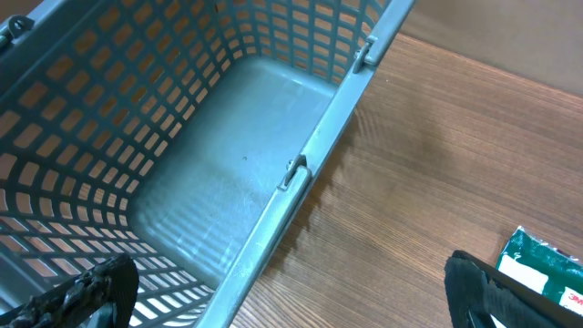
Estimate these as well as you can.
Estimate how much forward motion is left before the fingertips draw even with the basket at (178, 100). Report lengths in inches. Just the number.
Answer: 14.6
How far left/right must the TCP travel to sit in line with the basket in inches? Just the number. Positive means right.
Answer: -6.7
